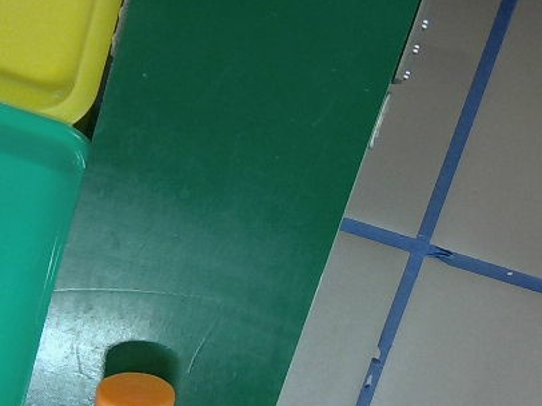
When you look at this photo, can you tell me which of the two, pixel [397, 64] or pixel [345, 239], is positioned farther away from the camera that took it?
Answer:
I'd go with pixel [345, 239].
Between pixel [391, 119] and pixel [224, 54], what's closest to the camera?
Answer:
It looks like pixel [224, 54] is nearer.
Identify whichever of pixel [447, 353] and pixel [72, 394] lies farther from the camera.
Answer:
Pixel [447, 353].
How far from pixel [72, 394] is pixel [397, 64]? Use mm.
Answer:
roughly 274 mm
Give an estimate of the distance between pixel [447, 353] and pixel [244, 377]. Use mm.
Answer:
I'd say 168 mm.
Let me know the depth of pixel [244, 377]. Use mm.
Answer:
The camera is 374 mm from pixel [244, 377].
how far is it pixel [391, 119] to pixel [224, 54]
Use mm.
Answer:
Somewhere around 137 mm.
